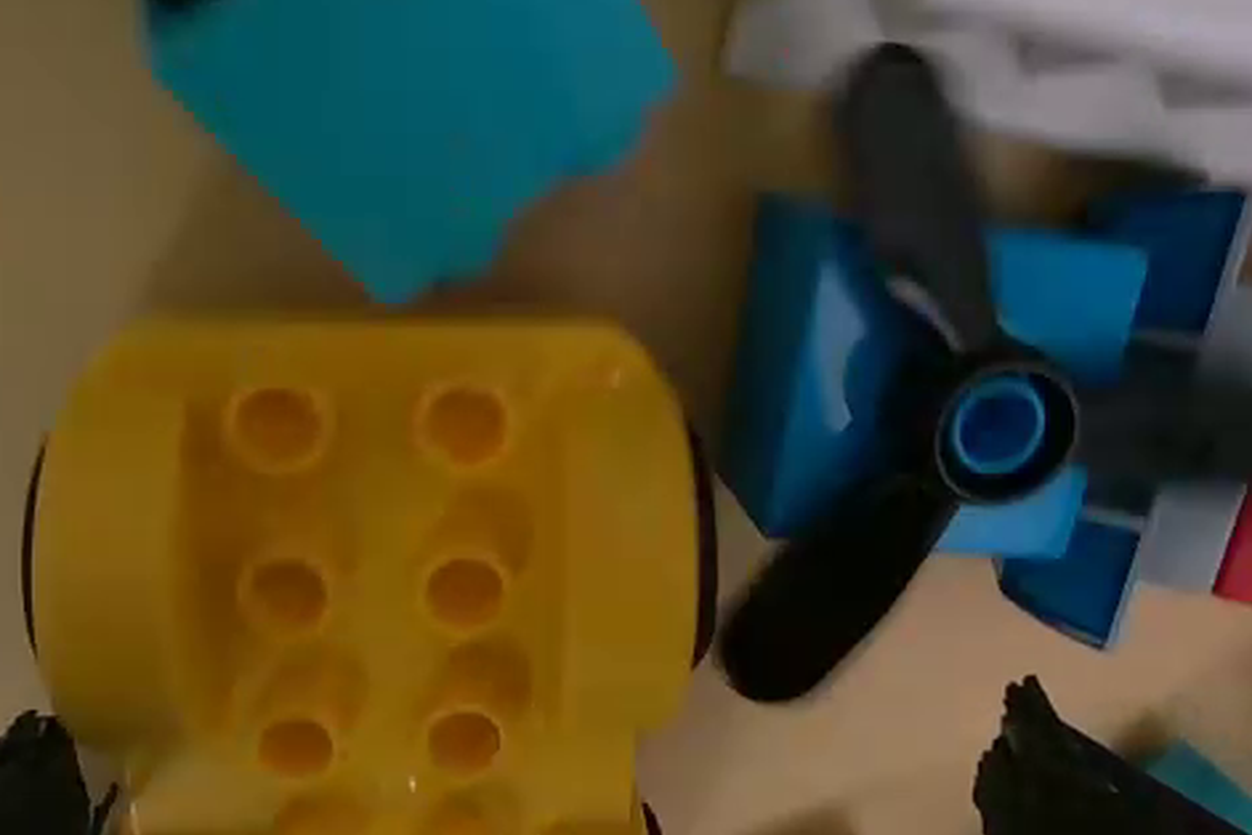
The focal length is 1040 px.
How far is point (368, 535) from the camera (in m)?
0.09
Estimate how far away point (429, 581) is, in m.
0.09
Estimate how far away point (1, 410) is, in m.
0.11
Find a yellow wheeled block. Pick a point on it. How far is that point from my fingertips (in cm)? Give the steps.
Where the fingertips would meet: pixel (519, 775), depth ≈ 9.5 cm
Yellow wheeled block: pixel (442, 658), depth ≈ 8.9 cm
Ahead = object depth - fingertip depth = 8.9 - 9.5 = -0.6 cm
Right of the fingertips ≈ -0.7 cm
Down from the fingertips ≈ -1.2 cm
Total distance = √(ahead² + right² + down²) = √((-0.6)² + (-0.7)² + (-1.2)²) = 1.5 cm
